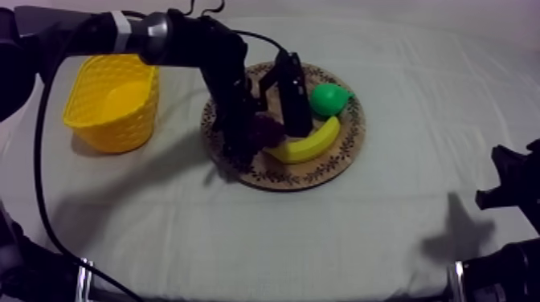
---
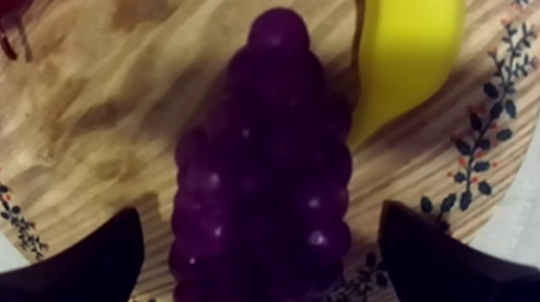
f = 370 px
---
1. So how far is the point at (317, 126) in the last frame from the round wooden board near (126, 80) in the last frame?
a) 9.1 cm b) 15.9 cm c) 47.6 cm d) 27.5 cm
a
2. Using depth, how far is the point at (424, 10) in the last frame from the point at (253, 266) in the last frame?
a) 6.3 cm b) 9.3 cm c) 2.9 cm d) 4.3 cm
b
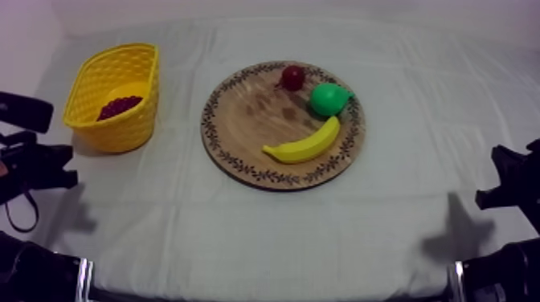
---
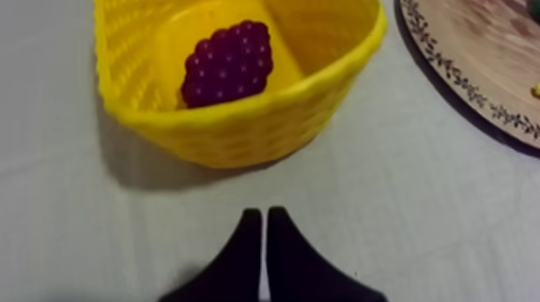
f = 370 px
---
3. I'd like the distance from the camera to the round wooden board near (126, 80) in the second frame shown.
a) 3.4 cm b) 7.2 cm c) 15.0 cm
c
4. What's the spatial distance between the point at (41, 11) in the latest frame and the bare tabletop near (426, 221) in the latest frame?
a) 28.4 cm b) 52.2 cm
b
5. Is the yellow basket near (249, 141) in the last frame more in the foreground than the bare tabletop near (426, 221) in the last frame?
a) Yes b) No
a
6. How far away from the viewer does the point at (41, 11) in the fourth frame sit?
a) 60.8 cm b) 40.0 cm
b
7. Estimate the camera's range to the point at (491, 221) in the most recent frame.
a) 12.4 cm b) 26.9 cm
b
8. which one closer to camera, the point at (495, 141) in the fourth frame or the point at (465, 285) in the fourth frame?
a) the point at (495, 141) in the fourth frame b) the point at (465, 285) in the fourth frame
b
